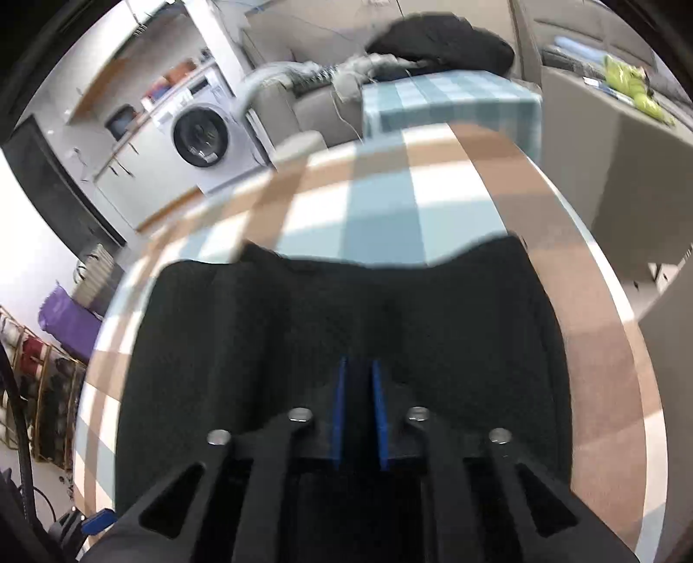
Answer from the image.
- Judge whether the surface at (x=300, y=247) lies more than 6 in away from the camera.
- yep
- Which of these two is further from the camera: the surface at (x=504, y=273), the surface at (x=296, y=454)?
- the surface at (x=504, y=273)
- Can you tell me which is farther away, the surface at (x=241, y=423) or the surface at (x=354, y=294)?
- the surface at (x=354, y=294)
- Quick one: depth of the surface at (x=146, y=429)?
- around 5.6 in
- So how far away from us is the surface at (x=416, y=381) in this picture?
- around 5.1 in
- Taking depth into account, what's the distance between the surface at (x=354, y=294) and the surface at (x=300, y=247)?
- around 3.6 in
